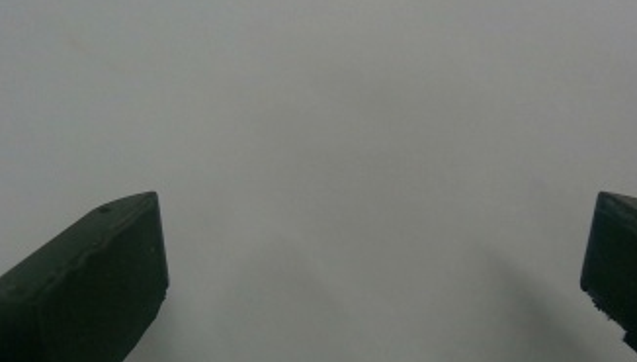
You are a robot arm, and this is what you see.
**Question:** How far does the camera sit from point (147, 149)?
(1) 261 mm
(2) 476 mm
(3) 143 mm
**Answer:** 3

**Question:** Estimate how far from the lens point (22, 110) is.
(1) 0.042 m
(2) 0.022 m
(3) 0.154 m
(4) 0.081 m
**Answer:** 3

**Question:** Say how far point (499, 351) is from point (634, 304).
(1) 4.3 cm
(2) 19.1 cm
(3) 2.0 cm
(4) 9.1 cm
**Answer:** 1

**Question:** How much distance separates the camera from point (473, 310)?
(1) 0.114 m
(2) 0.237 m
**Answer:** 1

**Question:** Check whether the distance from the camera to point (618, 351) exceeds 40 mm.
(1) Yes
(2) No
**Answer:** 1

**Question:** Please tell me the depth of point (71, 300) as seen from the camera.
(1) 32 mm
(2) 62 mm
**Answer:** 2

